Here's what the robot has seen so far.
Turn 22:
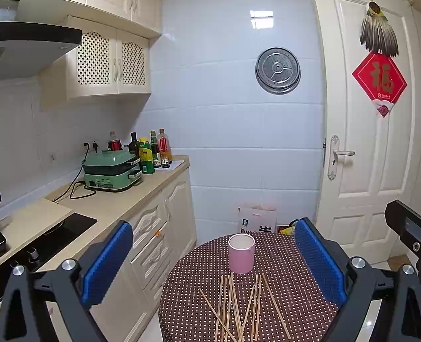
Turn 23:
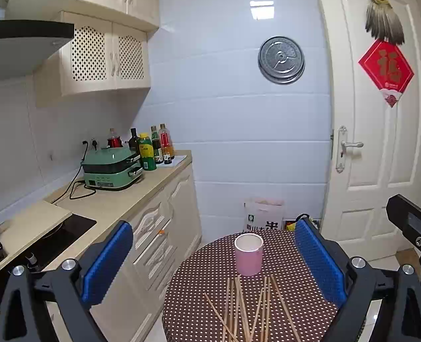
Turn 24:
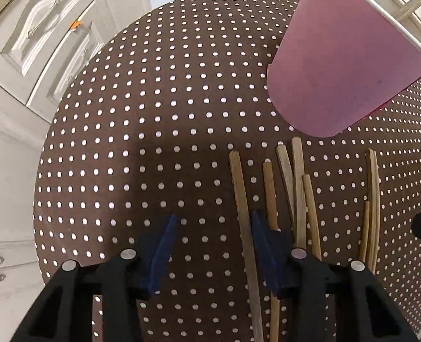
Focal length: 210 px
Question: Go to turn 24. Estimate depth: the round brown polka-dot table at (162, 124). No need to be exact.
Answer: roughly 13 cm

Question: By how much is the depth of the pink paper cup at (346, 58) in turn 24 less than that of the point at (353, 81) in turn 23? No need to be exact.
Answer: 70 cm

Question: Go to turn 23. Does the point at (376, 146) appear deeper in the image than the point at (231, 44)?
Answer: no

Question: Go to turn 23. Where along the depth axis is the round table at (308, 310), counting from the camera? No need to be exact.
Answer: roughly 38 cm

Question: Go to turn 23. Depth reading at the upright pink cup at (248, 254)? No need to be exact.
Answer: roughly 51 cm

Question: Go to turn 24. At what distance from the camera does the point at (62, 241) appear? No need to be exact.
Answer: roughly 11 cm

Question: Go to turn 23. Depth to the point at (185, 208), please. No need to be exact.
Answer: roughly 138 cm

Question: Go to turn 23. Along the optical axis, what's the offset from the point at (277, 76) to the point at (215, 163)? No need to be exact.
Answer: roughly 33 cm

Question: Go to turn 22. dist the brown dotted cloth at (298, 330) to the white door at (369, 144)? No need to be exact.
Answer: roughly 102 cm

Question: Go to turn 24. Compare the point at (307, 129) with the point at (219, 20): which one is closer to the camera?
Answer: the point at (307, 129)

